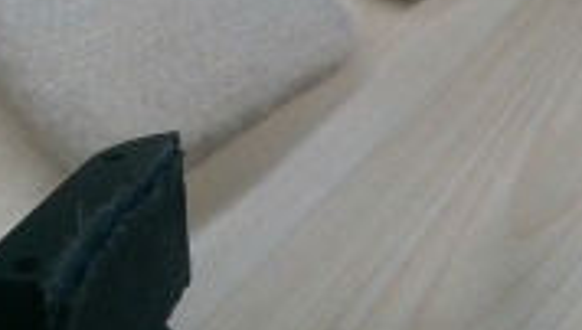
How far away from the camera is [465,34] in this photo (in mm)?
185

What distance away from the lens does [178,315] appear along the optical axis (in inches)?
5.53

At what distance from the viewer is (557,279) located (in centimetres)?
14.8

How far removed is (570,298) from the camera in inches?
5.73

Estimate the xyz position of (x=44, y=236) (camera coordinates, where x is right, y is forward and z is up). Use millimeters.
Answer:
(-23, 72, -7)

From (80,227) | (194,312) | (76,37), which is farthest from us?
(76,37)

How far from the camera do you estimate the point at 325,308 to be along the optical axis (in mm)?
142

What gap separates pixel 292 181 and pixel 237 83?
0.03m

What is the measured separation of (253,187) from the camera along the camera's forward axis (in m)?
0.16

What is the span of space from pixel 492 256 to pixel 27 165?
0.328ft

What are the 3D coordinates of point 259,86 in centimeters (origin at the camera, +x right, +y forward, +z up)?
(-0.7, 16.5, 1.8)

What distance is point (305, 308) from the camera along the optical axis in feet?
0.47

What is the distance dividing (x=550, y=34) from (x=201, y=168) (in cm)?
10.2

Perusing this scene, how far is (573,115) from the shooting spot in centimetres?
17.3

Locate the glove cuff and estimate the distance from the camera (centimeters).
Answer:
[158, 40], 16.4 centimeters

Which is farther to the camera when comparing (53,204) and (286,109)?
(286,109)

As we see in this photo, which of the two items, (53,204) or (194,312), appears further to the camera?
(194,312)
